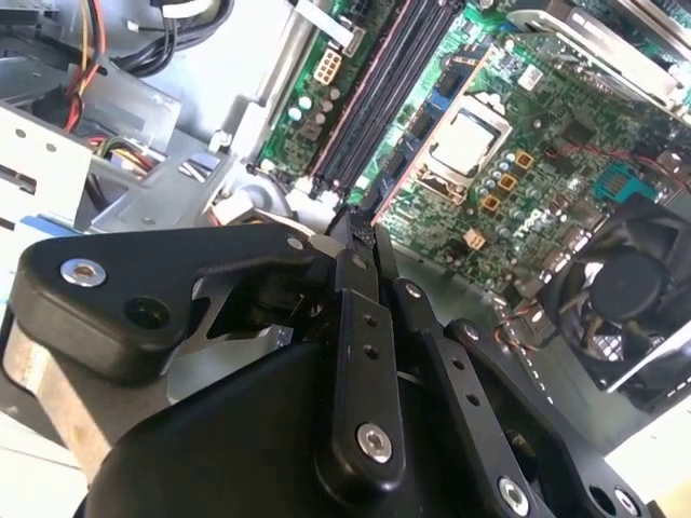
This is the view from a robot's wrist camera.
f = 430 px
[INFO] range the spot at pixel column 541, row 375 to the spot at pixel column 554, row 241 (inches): 4
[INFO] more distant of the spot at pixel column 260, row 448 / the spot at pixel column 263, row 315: spot at pixel column 263, row 315
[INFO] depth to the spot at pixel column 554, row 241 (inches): 13
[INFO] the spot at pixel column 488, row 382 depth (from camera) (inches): 4
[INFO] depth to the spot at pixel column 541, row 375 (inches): 12
